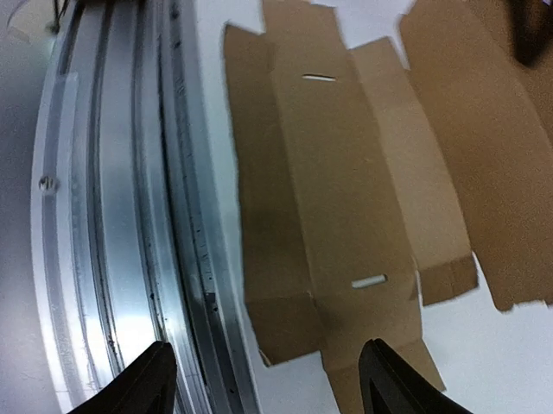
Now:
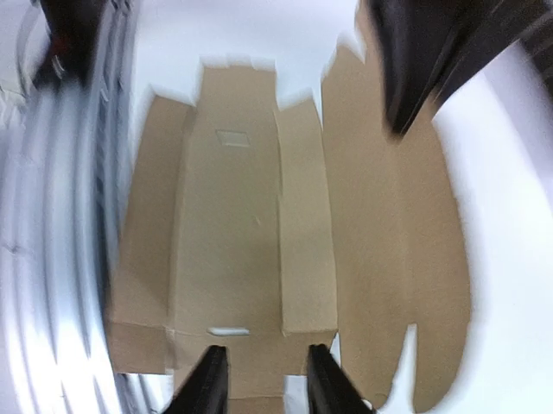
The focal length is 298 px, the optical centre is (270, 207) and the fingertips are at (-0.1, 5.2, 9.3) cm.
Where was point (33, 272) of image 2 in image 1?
[74, 213]
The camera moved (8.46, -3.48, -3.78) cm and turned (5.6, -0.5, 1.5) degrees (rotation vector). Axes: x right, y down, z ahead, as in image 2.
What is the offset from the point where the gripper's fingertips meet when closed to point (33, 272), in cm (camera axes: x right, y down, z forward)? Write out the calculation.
In image 1: (74, 213)
Lens distortion: too large to triangulate
Depth by eye ~ 19.7 cm
Right of the camera ~ -20.6 cm
Down from the camera ~ 5.6 cm
Offset = (right, down, depth) - fingertips = (-20.6, 5.6, 19.7) - (-0.1, 5.2, 9.3) = (-20.5, 0.4, 10.4) cm
Between the fingers? no
